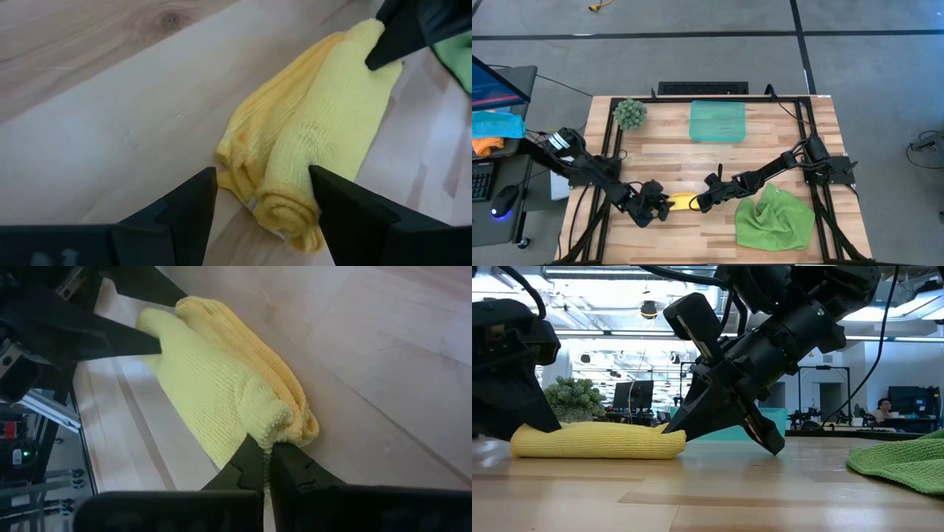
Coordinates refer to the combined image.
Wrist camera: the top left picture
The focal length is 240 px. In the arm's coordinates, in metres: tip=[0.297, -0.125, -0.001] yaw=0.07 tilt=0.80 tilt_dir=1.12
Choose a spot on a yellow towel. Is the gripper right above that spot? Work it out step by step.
Yellow towel: at (317, 140)
Spot straight below the gripper: (260, 177)
Gap right in the image ≈ 0.025 m
Gap up in the image ≈ 0.018 m
Image right, in the arm's axes = (cos(yaw), sin(yaw)) = (cos(0.07), sin(0.07)) = (0.998, 0.070)
Image up, in the arm's axes = (-sin(yaw), cos(yaw)) = (-0.070, 0.998)
Move = gap right × image right + gap up × image up = 0.025 × (0.998, 0.070) + 0.018 × (-0.070, 0.998) = (0.024, 0.020) m
New position = tip + move = (0.297, -0.125) + (0.024, 0.020) = (0.321, -0.105) m
Length of the move = √(0.024² + 0.020²) = 0.031 m
Lined up (within 0.02 m)? 0.031 ≥ 0.02, so no
